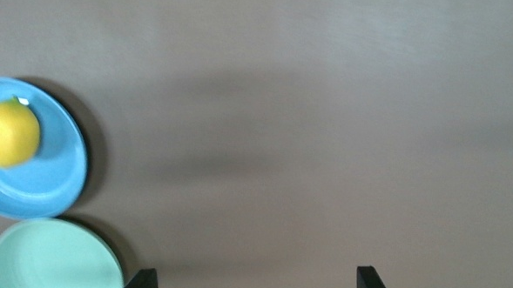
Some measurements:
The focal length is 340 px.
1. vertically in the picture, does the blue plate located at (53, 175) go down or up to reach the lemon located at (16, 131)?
up
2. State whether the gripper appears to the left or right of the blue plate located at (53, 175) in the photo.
right
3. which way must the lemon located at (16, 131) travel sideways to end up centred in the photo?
right
